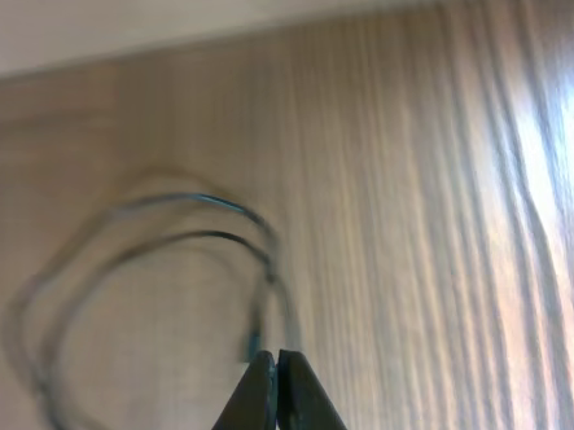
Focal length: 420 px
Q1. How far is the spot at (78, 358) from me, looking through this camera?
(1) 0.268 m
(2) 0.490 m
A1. (1)

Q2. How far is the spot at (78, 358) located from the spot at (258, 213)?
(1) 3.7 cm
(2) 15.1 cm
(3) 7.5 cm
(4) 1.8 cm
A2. (2)

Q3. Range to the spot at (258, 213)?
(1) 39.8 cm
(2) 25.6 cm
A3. (2)

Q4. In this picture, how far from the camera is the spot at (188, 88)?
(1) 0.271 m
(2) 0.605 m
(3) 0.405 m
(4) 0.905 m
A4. (1)

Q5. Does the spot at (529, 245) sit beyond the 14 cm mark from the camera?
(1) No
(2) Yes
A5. (2)

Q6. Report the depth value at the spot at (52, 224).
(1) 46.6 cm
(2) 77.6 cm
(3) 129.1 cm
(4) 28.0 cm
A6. (4)

